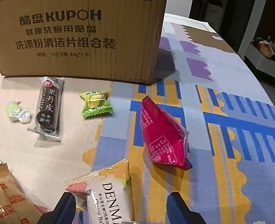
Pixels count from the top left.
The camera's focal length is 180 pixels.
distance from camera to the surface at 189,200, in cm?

The depth is 13.1 centimetres.

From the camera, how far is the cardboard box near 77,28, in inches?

Maybe 7.1 inches.

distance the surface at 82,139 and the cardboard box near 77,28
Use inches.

Approximately 4.8 inches.

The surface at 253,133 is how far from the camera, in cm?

Somewhere near 19.9 centimetres.

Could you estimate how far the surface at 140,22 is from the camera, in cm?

17.3 centimetres or so.

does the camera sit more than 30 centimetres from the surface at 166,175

no

